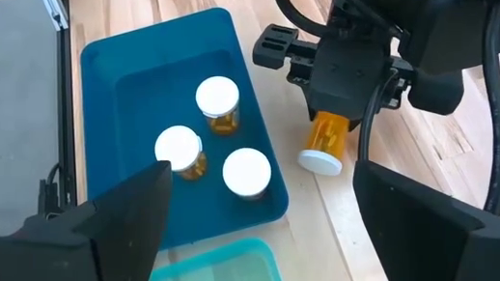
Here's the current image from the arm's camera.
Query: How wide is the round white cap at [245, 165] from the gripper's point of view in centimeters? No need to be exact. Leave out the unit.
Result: 4
